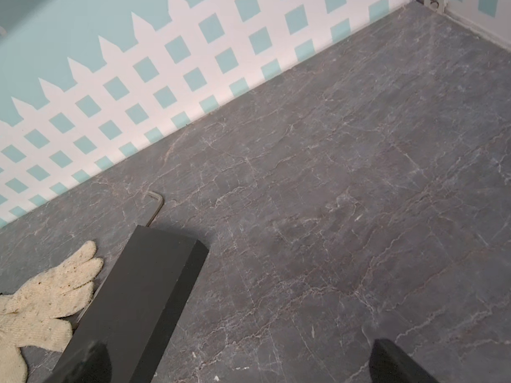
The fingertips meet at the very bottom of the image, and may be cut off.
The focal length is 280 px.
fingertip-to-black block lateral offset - 98 mm left.
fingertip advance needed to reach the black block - 134 mm.
